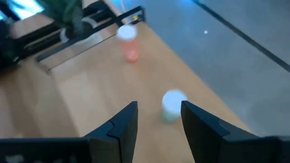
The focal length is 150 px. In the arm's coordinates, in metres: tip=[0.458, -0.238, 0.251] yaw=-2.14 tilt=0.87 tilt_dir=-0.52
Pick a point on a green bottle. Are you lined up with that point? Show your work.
Green bottle: at (172, 105)
Where the gripper would land if lowered straight down: (159, 132)
Error right in the image: about 0.013 m
Error up in the image: about 0.017 m
Image right, in the arm's axes = (cos(yaw), sin(yaw)) = (cos(-2.14), sin(-2.14)) = (-0.539, -0.842)
Image up, in the arm's axes = (-sin(yaw), cos(yaw)) = (0.842, -0.539)
Move = error right * image right + error up * image up = 0.013 * (-0.539, -0.842) + 0.017 * (0.842, -0.539) = (0.007, -0.020) m
Goal = tip + move = (0.458, -0.238) + (0.007, -0.020) = (0.465, -0.258) m
Length of the move = sqrt(0.007^2 + (-0.020)^2) = 0.021 m
Lined up (within 0.02 m)? 0.021 >= 0.02, so no
